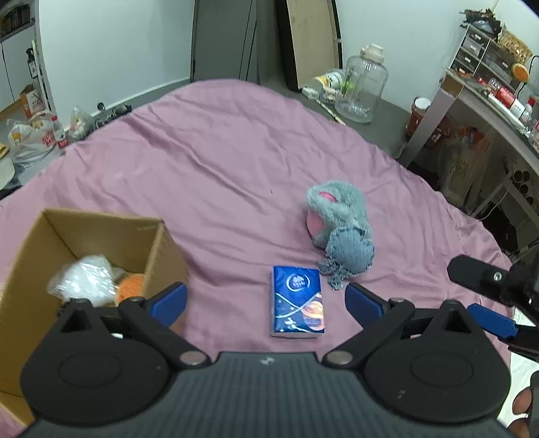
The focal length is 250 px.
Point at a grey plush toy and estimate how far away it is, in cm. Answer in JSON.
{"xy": [337, 222], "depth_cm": 27.4}
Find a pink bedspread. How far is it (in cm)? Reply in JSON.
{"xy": [216, 162], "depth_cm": 38.2}
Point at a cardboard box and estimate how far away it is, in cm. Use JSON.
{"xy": [84, 256], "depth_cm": 22.9}
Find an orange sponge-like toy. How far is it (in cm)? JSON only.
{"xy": [130, 285], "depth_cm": 21.2}
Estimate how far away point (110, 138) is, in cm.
38.5
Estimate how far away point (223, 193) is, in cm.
34.7
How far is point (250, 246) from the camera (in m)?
0.30
